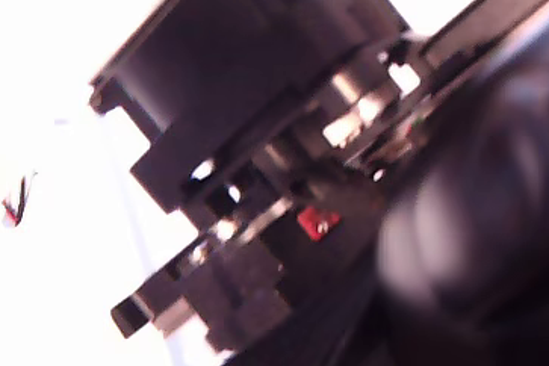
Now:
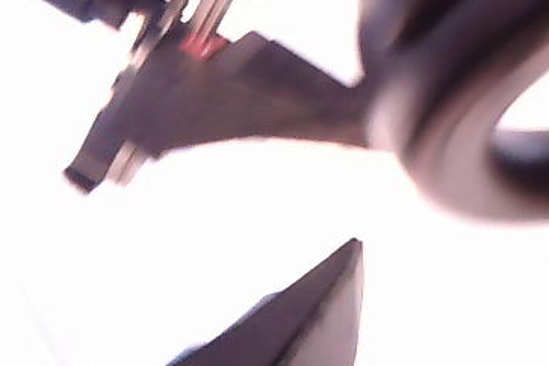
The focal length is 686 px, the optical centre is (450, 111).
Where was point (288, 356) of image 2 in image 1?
on the gripper
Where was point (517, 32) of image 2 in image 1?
moved
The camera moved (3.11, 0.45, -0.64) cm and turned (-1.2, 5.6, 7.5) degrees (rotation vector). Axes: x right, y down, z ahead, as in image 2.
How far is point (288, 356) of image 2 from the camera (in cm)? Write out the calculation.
Match in image 1: it moves with the camera, so can't triangulate
Estimated depth: about 8.8 cm
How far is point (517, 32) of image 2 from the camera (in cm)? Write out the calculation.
Match in image 1: it moved, so can't triangulate
Estimated depth: about 11.6 cm
